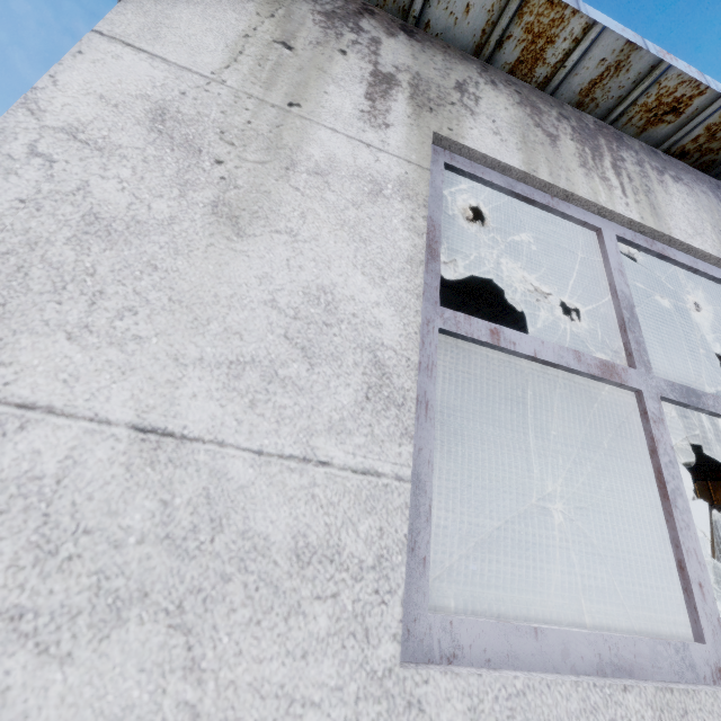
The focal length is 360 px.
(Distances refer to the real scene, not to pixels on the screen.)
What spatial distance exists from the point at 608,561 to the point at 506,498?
4426 mm

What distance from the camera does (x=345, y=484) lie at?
0.95m

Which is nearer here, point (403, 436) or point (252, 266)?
point (403, 436)

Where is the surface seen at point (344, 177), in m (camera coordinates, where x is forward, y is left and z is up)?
(1.44, 0.07, 0.73)

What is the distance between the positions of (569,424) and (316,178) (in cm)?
972

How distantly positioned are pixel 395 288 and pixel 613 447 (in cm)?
1113

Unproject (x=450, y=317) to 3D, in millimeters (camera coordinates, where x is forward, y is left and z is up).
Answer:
(1398, -347, 168)

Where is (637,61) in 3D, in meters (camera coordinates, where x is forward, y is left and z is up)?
(2.19, -1.68, 1.81)

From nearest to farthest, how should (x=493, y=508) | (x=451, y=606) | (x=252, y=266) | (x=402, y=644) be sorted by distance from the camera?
(x=402, y=644) → (x=252, y=266) → (x=451, y=606) → (x=493, y=508)

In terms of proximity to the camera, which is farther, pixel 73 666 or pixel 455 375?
pixel 455 375

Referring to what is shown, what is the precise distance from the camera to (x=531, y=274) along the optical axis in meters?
4.12

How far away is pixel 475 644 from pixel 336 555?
0.46 m

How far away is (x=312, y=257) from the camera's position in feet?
4.03

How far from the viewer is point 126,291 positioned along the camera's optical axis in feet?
3.22

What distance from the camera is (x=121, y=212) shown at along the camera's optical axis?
1.07 metres

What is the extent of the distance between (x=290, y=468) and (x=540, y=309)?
15.2ft

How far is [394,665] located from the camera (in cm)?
82

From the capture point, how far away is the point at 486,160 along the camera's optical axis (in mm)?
1889

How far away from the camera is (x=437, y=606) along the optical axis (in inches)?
632

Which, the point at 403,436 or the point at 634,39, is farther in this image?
the point at 634,39

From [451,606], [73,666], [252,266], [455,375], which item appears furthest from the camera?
[451,606]

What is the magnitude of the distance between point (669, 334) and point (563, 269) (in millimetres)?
2120

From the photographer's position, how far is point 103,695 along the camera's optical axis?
2.17 feet
